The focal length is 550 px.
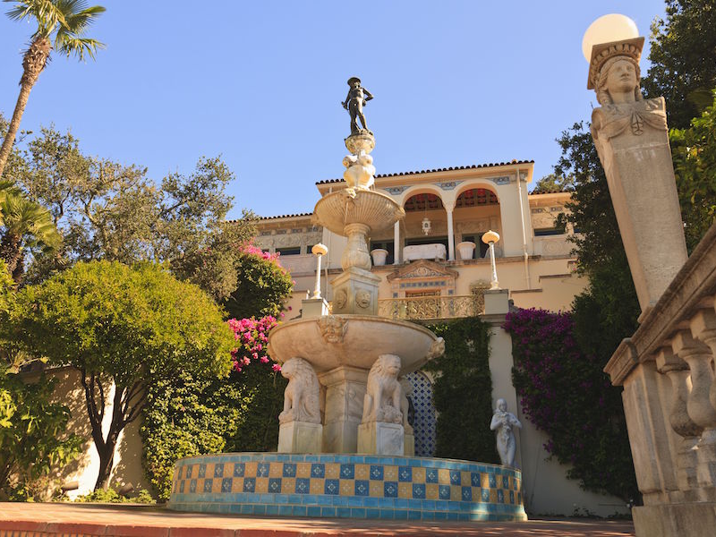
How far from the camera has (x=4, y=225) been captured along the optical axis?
14760 mm

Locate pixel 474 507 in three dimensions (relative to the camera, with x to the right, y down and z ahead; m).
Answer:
(1.37, 2.80, 6.53)

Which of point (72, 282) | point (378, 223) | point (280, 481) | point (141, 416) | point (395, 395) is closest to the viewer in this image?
point (280, 481)

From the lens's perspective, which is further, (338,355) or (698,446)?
(338,355)

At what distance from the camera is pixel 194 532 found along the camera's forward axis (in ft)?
11.0

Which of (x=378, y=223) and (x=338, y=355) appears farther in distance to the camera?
(x=378, y=223)

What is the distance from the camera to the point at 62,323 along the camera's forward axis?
12.0 m

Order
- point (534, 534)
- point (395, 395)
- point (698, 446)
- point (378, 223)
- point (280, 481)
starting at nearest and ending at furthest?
point (698, 446) → point (534, 534) → point (280, 481) → point (395, 395) → point (378, 223)

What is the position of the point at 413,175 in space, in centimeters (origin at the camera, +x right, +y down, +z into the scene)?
(260, -438, 2623)

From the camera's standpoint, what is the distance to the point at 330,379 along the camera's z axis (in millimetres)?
8285

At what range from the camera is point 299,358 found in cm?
783

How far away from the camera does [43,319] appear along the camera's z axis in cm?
1207

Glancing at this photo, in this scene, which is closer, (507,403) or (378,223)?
(378,223)

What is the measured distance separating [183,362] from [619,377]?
39.5 feet

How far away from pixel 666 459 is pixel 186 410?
1450 cm

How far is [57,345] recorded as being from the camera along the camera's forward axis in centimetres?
1219

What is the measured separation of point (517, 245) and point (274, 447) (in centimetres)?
1462

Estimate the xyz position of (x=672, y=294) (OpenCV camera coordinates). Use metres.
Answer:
(1.37, 0.11, 2.42)

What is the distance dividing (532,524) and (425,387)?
9335 mm

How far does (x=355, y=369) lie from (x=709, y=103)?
692 cm

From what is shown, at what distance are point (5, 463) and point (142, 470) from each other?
145 inches

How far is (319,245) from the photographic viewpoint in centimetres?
1827

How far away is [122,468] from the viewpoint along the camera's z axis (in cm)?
1495
